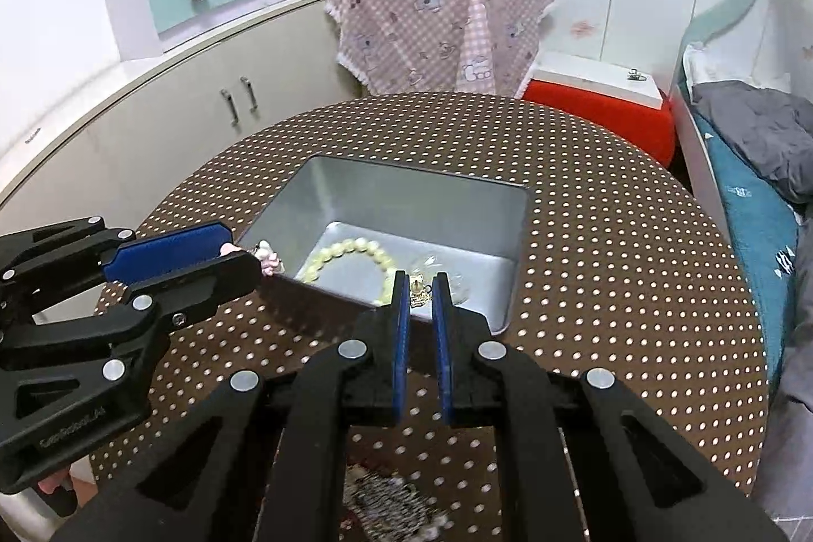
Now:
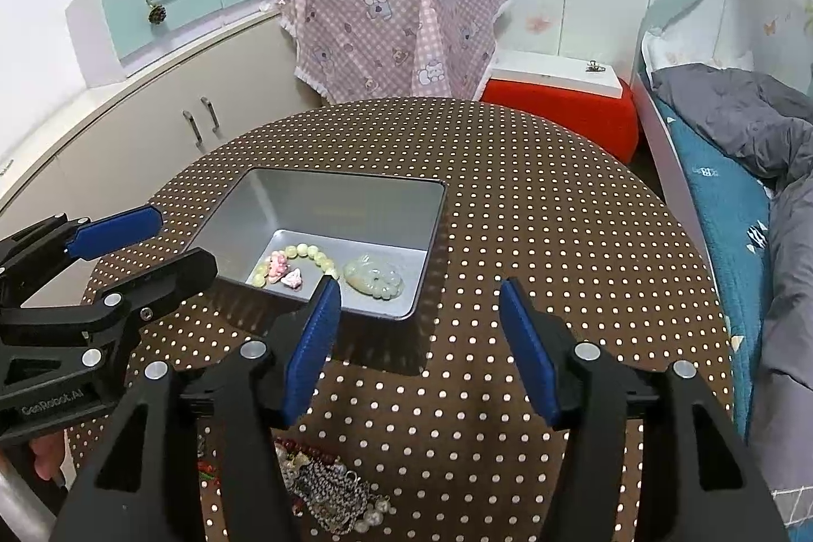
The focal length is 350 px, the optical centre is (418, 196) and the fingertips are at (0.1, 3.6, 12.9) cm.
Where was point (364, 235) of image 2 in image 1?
[427, 234]
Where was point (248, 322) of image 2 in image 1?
[298, 320]
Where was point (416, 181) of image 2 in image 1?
[492, 184]
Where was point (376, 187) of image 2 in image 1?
[447, 186]
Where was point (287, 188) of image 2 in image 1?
[350, 179]
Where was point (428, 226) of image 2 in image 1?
[502, 231]
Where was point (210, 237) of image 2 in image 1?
[266, 226]
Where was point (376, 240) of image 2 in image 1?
[440, 240]
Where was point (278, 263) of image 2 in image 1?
[333, 256]
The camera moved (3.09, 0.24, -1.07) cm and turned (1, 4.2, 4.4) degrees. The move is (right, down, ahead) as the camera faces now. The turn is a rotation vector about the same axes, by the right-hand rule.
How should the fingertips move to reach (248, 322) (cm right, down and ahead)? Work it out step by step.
Match in image 1: (298, 320)
Lens distortion: too large to triangulate
Estimated depth ≈ 18.7 cm
Right of the camera ≈ -10.5 cm
Down from the camera ≈ 7.7 cm
Offset = (right, down, depth) - fingertips = (-10.5, 7.7, 18.7) - (0.1, 3.6, 12.9) = (-10.6, 4.1, 5.8) cm
Would closing now pinch that exact spot? no
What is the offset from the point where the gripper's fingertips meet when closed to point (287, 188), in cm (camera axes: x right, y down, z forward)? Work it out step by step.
Match in image 1: (350, 179)
Lens distortion: too large to triangulate
Estimated depth ≈ 23.3 cm
Right of the camera ≈ -9.2 cm
Down from the camera ≈ -0.5 cm
Offset = (right, down, depth) - fingertips = (-9.2, -0.5, 23.3) - (0.1, 3.6, 12.9) = (-9.3, -4.1, 10.4) cm
Would closing now pinch that exact spot? no
